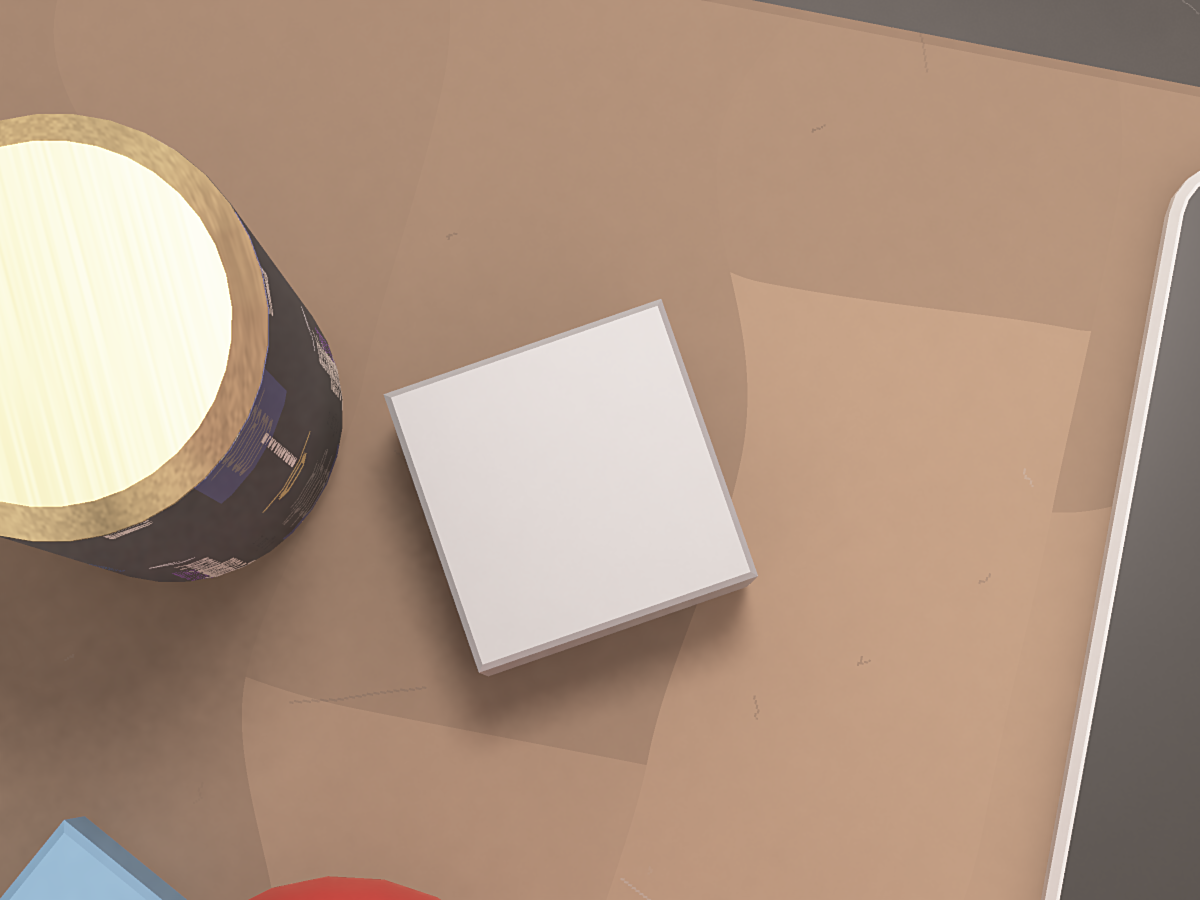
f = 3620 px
<question>Quick one: depth of point (527,442)?
1. 89.0 cm 2. 31.6 cm 3. 53.1 cm</question>
<answer>3</answer>
<question>In this image, which is closer: the can at (148,361) or the block at (571,488)?
1. the block 2. the can</question>
<answer>2</answer>
<question>nearer the camera? point (1156,542) or point (146,345)
1. point (146,345) 2. point (1156,542)</question>
<answer>1</answer>
<question>How much distance separates the camera from point (0,547)?
1. 57.3 cm 2. 125.4 cm</question>
<answer>1</answer>
